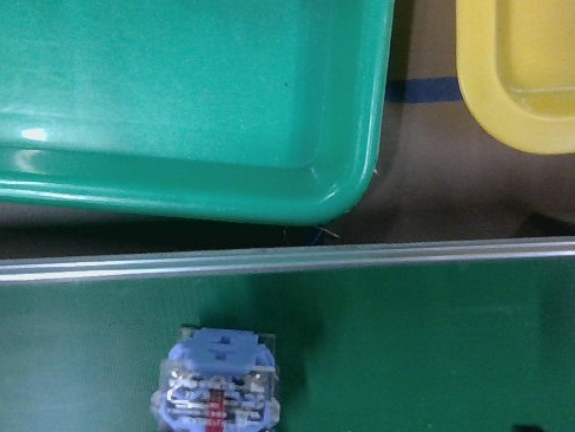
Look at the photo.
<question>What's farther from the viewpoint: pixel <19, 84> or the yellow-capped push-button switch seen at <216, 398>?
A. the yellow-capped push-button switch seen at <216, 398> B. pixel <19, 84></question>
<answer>B. pixel <19, 84></answer>
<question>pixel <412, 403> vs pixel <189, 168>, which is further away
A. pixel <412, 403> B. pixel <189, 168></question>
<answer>B. pixel <189, 168></answer>
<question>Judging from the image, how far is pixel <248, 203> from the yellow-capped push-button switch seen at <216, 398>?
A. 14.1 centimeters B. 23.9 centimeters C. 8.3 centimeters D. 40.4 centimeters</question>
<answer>C. 8.3 centimeters</answer>
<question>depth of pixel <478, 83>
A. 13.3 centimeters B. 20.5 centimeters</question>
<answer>B. 20.5 centimeters</answer>
